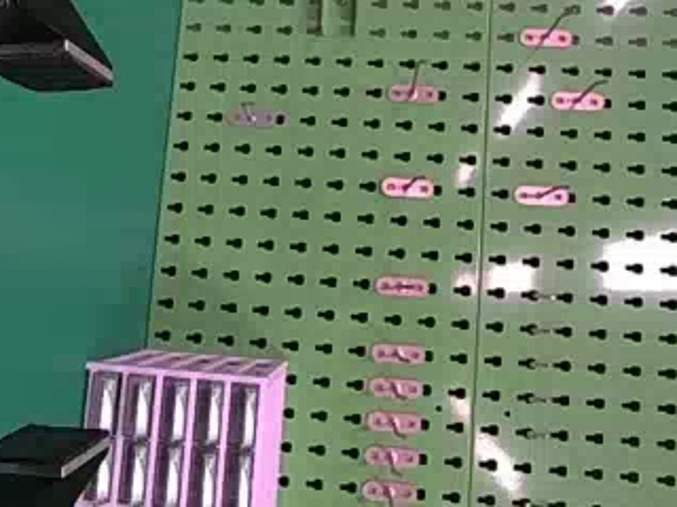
Q: Estimate how far from the lens the spot at pixel (301, 389) is. In centimeters, please.
A: 68.3
Q: For this photo, is the spot at pixel (125, 360) or the spot at pixel (358, 368) closer to the camera?
A: spot at pixel (125, 360)
Q: Work out how far the spot at pixel (428, 26) is from the spot at pixel (140, 115). In centimeters, please.
A: 46.0
Q: How far is the spot at pixel (301, 389) away from the spot at pixel (667, 423)? In centimeters, please.
A: 53.0
Q: distance from camera to the spot at pixel (428, 26)? In centimeters, please.
A: 72.3
Q: Need depth of the spot at pixel (140, 115) from the camera. In centimeters, please.
A: 63.8
